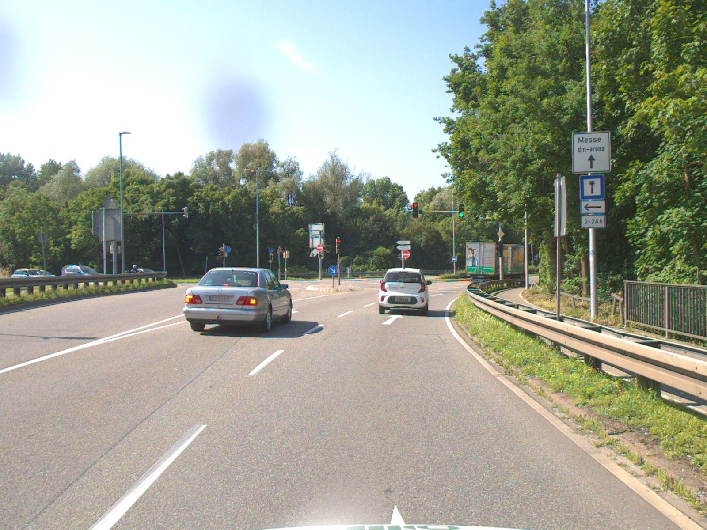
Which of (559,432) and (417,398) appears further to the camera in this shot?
(417,398)

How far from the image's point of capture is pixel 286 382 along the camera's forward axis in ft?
31.7

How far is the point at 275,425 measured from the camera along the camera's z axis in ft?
23.1

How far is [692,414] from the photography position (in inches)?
273

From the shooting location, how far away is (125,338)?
596 inches

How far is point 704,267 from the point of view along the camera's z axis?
17.0m

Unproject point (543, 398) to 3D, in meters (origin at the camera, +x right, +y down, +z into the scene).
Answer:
(2.34, 1.56, 8.74)

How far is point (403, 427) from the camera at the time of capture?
276 inches

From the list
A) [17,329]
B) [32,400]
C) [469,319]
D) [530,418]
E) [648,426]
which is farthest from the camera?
[469,319]

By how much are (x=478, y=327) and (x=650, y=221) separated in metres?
5.75

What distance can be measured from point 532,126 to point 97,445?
2249 cm

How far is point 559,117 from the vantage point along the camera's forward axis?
69.9 feet

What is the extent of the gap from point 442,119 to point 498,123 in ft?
37.6

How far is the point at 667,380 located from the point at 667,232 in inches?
430

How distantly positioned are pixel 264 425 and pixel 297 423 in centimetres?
33

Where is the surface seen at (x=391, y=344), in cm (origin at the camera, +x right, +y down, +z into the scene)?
(78, 155, 1470)

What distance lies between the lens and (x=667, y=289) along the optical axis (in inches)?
541

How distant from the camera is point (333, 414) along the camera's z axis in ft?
25.0

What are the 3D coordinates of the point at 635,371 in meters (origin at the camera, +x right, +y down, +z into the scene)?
(2.91, 1.05, 7.33)

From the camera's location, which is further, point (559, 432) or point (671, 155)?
point (671, 155)

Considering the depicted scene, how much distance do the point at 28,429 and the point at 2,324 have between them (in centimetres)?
1243

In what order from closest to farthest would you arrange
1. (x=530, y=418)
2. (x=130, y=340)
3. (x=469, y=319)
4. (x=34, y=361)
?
1. (x=530, y=418)
2. (x=34, y=361)
3. (x=130, y=340)
4. (x=469, y=319)

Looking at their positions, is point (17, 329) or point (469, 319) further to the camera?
point (469, 319)
